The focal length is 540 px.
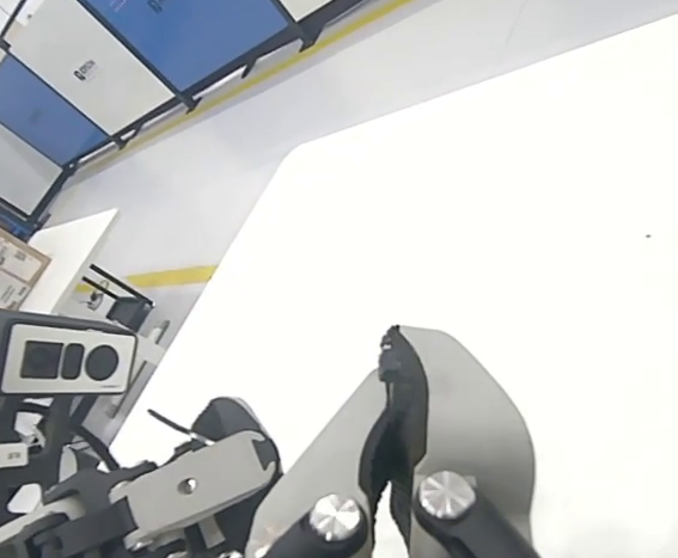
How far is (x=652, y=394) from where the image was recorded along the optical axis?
0.867ft

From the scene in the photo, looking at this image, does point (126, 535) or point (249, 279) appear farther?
point (249, 279)

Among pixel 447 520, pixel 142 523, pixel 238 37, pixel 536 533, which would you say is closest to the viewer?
pixel 447 520

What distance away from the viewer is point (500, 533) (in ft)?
0.236

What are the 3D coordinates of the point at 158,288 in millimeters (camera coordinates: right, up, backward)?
(-822, -82, -2731)

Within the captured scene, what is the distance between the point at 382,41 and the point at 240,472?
259.6 cm

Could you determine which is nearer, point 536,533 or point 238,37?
point 536,533

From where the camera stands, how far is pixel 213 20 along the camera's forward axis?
3.174 m

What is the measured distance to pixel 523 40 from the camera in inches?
71.88

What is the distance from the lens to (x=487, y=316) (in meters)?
0.383

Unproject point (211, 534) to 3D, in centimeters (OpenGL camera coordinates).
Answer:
(-4.8, -9.9, -20.2)

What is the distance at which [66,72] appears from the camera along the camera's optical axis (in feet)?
13.289

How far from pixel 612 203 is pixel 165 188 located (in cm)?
327.8

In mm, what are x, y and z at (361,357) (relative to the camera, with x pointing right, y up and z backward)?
(22, -70, -449)

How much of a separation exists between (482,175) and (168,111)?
388.5 centimetres

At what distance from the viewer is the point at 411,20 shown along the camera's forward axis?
2.441 metres

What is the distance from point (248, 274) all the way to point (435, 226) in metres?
0.272

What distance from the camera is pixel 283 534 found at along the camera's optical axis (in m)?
0.079

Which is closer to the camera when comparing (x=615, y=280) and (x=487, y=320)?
(x=615, y=280)

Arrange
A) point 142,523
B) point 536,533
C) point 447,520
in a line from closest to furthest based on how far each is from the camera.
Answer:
point 447,520, point 142,523, point 536,533

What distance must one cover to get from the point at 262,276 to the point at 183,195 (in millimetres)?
2629

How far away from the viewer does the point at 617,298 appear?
317 millimetres
